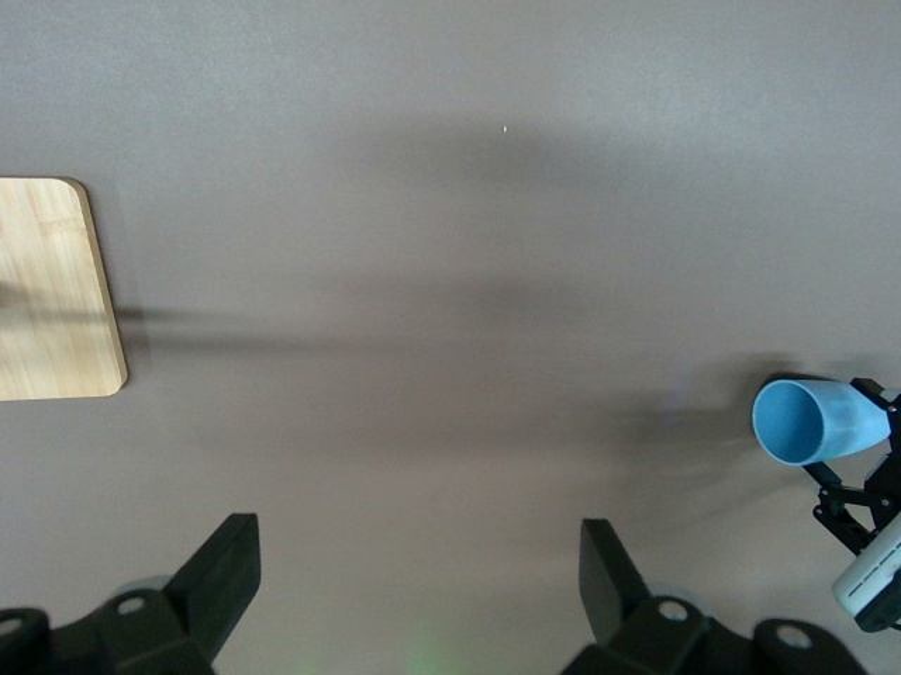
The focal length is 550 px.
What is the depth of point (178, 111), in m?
0.355
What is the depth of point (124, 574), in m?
0.491
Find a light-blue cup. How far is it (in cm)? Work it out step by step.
Location: (808, 421)
Edges: (820, 381), (820, 460)
Size in pixels = 460 - 381 = 79 px
True size ~ 7.0 cm
Depth = focal length * true size / size in pixels = 550 * 7.0 / 79 = 48.7 cm
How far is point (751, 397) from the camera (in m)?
0.536
